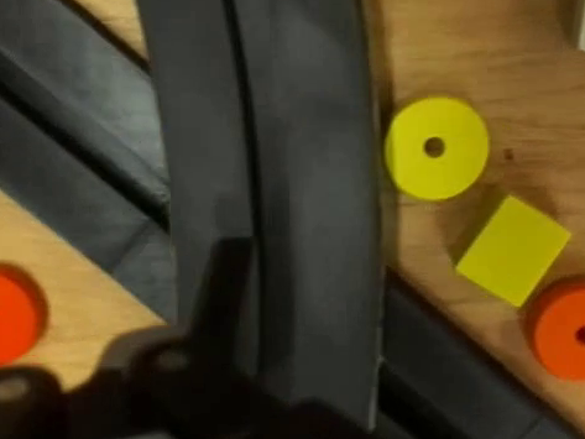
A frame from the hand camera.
Operator: Going from the bottom of the image toward the top, which do you get to later: the yellow cube at 513,251 or the curved black track? Return JSON.
Robot: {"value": "the curved black track"}
Operator: If someone pokes the left side of the curved black track from the camera's perspective, does it slide farther or closer with respect to the yellow cube at 513,251? Return JSON.
Robot: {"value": "closer"}
Operator: Which side of the curved black track is the yellow cube at 513,251 not on, right or left? Return JSON.
Robot: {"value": "left"}
